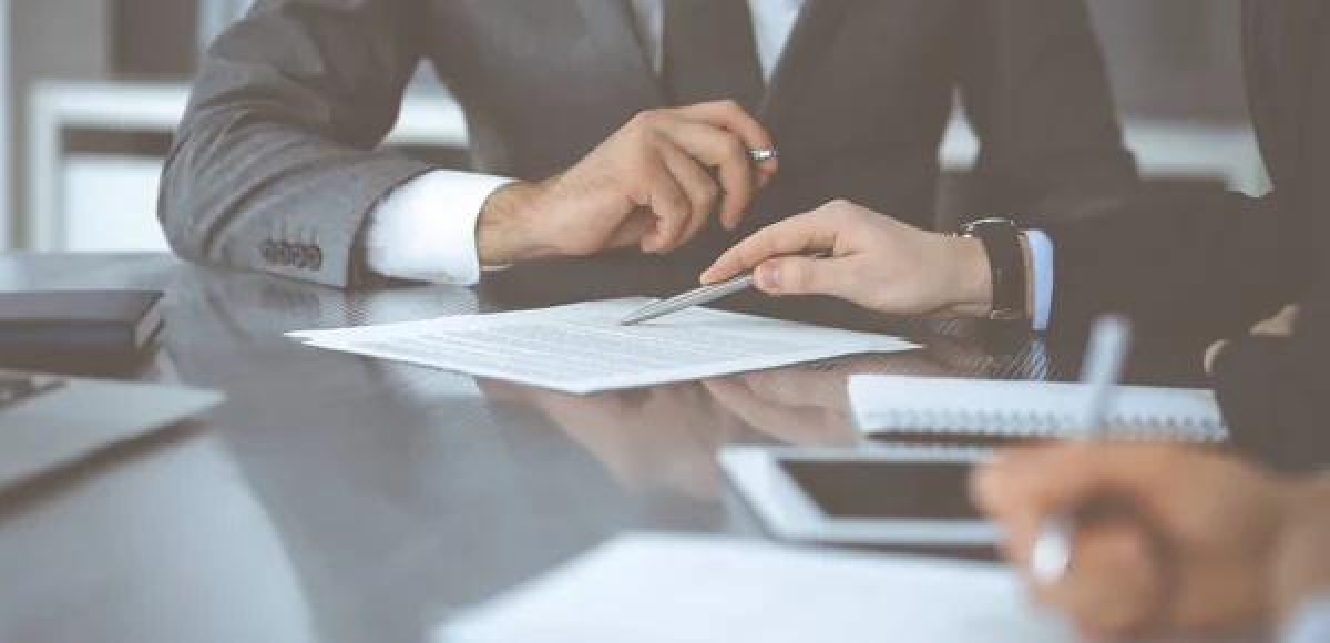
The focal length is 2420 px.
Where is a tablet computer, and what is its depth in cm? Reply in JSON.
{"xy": [863, 495], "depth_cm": 96.1}
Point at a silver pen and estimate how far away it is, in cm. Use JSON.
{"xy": [1087, 431], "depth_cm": 84.7}
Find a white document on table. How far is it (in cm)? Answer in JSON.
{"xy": [599, 344], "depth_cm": 142.0}
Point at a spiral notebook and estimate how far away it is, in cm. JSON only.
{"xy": [1022, 411], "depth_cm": 116.4}
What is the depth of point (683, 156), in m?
1.67
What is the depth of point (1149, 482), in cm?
77.9
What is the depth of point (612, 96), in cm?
210.7
